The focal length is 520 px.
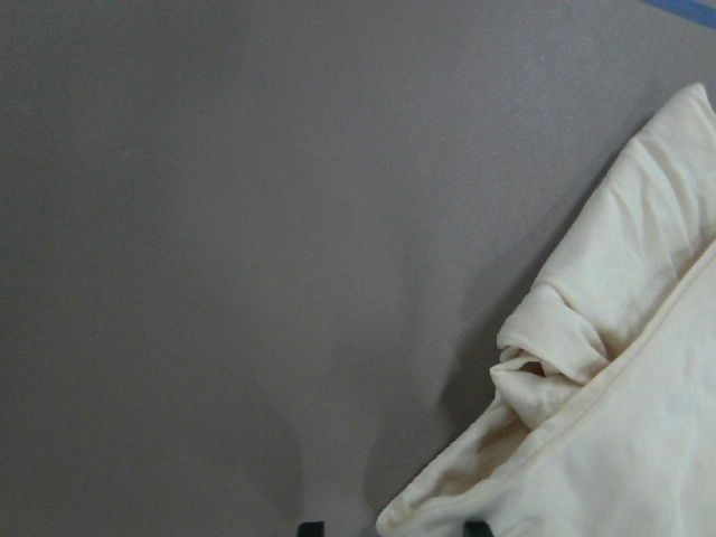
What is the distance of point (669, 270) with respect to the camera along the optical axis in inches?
7.25

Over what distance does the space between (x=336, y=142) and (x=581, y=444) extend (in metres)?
0.129

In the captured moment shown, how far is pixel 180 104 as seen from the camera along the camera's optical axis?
0.598 feet

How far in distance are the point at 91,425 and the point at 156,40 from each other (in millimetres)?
133

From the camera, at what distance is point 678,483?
16.6cm

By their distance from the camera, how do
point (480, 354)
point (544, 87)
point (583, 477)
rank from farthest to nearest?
point (544, 87) → point (480, 354) → point (583, 477)

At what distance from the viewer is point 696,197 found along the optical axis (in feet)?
0.631

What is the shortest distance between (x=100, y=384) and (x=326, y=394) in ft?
0.237

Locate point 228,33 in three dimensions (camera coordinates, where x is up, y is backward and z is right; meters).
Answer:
(0.087, -0.189, -0.047)

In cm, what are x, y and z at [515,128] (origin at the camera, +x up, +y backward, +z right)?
(5.5, -20.1, 6.0)

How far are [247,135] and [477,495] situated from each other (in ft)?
0.458

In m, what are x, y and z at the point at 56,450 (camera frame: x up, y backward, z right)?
(-0.055, -0.160, -0.093)

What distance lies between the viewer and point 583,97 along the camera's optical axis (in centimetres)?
20.8

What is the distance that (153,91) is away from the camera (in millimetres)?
182

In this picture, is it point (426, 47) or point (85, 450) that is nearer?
point (85, 450)

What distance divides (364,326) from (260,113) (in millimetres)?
84

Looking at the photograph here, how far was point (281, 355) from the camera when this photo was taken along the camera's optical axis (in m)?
0.175

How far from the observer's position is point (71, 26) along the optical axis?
0.592 feet

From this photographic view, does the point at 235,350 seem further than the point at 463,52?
No

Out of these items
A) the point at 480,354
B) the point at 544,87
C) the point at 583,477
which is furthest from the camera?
the point at 544,87

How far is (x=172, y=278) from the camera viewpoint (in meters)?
0.173

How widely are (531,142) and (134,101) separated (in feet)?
0.480

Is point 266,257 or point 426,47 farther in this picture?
point 426,47
